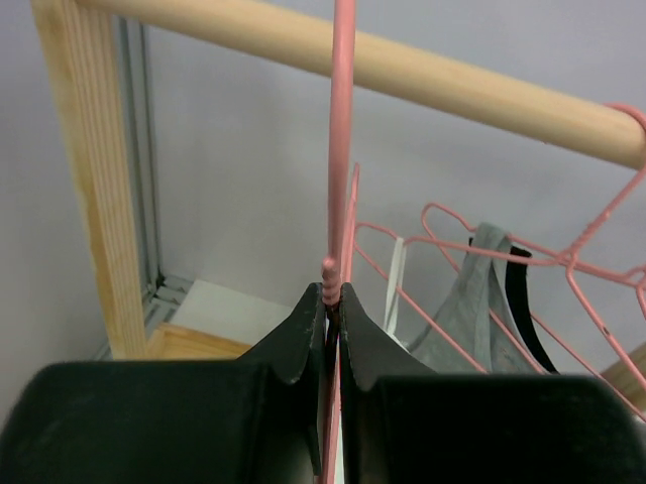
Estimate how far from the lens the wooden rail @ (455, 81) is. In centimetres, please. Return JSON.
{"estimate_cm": 21.6}

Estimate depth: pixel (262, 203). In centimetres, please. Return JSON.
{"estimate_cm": 62.7}

